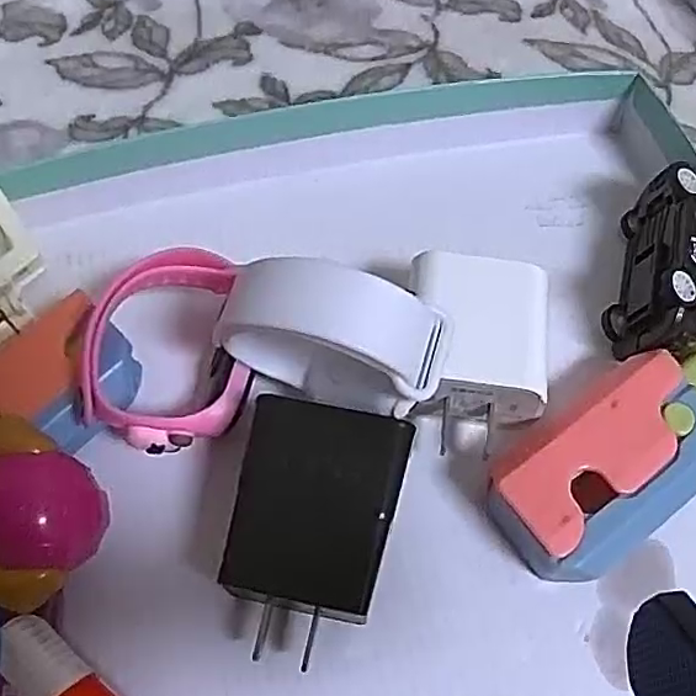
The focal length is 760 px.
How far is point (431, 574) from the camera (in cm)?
19.9
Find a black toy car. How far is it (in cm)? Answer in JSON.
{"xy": [665, 307], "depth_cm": 20.2}
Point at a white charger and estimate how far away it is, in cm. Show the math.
Pixel: (488, 301)
Opposite edges: (479, 257), (481, 417)
Size in pixels = sqrt((481 - 479)**2 + (417 - 257)**2) = 160 px
Real size ~ 4.6 cm
Distance = focal length * real size / size in pixels = 760 * 4.6 / 160 = 21.8 cm
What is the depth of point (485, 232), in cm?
25.2
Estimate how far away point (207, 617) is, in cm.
19.7
